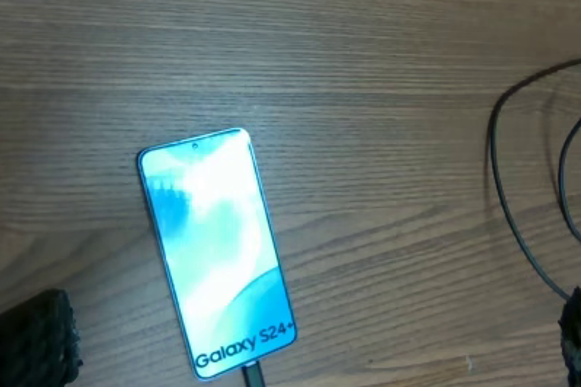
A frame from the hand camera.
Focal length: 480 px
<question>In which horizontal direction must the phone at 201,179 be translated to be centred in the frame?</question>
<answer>Right</answer>
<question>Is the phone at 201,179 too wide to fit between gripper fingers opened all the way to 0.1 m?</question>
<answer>No</answer>
